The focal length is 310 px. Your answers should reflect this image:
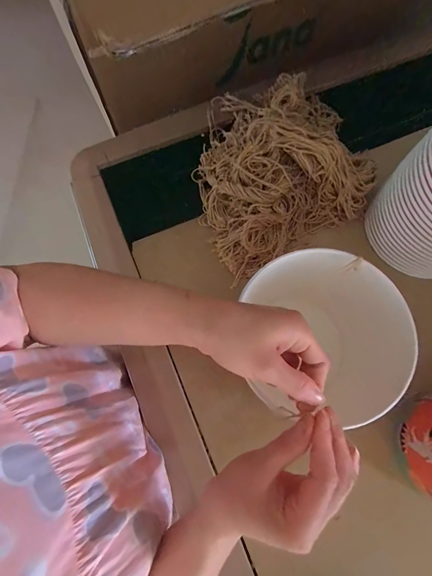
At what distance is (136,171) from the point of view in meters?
0.498

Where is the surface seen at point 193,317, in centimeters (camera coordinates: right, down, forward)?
(-1.6, 2.1, 21.9)

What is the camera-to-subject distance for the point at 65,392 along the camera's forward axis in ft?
0.951

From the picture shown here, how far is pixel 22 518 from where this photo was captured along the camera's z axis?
0.198m

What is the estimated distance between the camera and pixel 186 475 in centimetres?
36.5

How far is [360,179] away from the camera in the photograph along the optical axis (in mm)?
423

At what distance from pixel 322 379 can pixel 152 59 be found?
23.52 inches

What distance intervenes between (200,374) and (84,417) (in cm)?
15.1

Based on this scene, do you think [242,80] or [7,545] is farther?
[242,80]

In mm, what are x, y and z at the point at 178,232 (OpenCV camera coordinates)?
(-54, -81, 446)

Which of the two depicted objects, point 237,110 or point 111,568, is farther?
point 237,110

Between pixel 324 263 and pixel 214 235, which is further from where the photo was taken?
pixel 214 235

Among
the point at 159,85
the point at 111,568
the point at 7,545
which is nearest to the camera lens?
the point at 7,545

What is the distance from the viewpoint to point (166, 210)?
1.783 feet

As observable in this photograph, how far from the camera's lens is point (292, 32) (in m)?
0.573

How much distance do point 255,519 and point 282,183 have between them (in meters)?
0.357

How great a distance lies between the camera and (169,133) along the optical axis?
486 mm

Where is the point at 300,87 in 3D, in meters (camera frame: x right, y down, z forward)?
(0.135, -0.320, 0.488)

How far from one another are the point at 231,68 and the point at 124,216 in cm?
36.4

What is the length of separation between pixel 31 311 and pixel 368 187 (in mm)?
442

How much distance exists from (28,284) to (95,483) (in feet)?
0.627

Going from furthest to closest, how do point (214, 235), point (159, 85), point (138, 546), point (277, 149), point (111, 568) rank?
point (159, 85) > point (214, 235) > point (277, 149) > point (138, 546) > point (111, 568)

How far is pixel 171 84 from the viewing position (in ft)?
1.969
